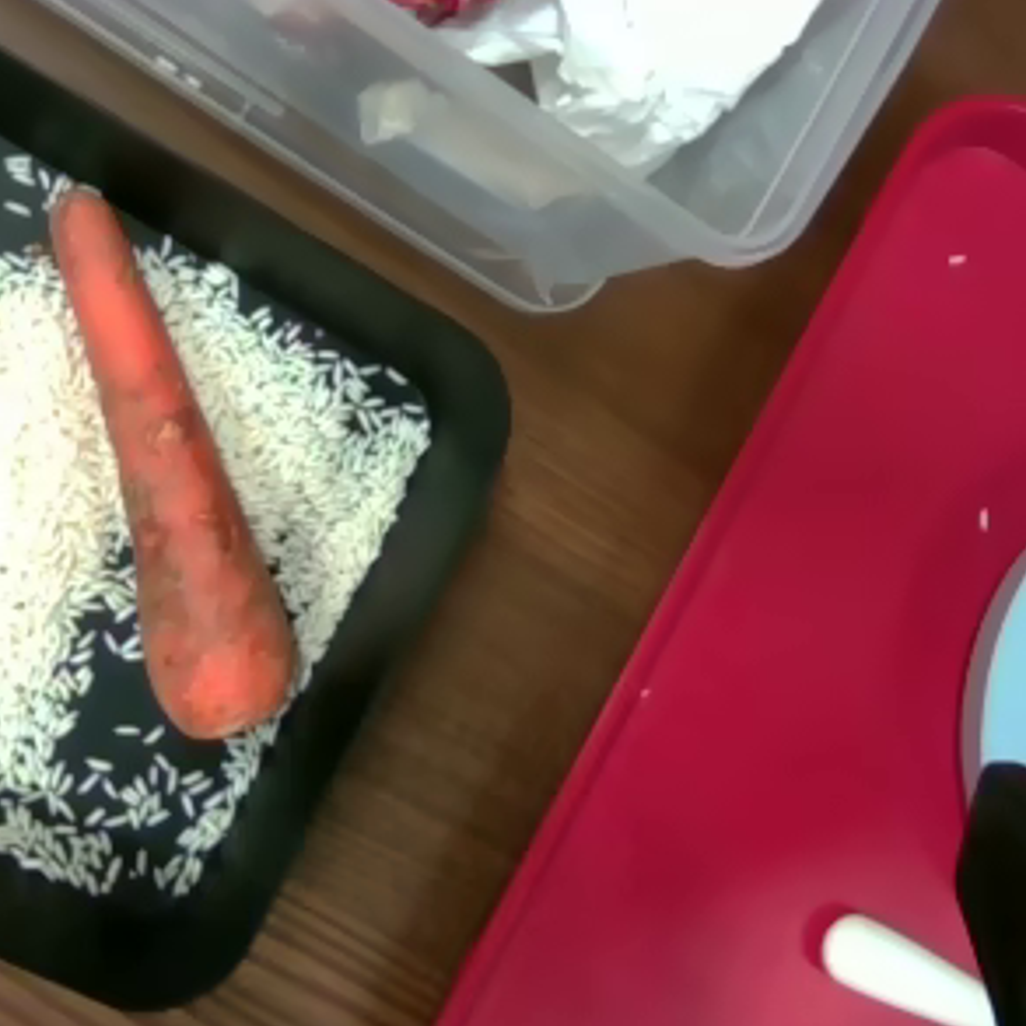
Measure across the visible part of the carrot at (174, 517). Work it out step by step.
True size ≈ 14.3 cm
Edge pixels: (67, 195), (244, 727)
Size in the image = sqrt((244 - 67)^2 + (727 - 195)^2) = 561 px
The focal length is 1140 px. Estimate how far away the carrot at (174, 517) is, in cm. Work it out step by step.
Distance = focal length * true size / size in the image = 1140 * 14.3 / 561 = 29.1 cm
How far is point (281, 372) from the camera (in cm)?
32.3
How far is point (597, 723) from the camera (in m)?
0.342
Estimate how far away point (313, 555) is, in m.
0.322
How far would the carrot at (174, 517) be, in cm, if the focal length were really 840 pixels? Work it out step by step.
Distance = focal length * true size / size in the image = 840 * 14.3 / 561 = 21.4 cm
